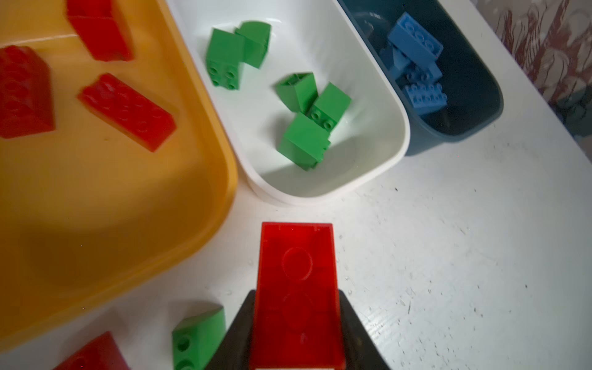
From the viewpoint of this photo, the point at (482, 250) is 25.8 centimetres away.
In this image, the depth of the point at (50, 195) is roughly 15.8 centimetres.
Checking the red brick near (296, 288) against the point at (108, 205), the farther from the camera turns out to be the point at (108, 205).
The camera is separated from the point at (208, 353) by 13.9 centimetres.
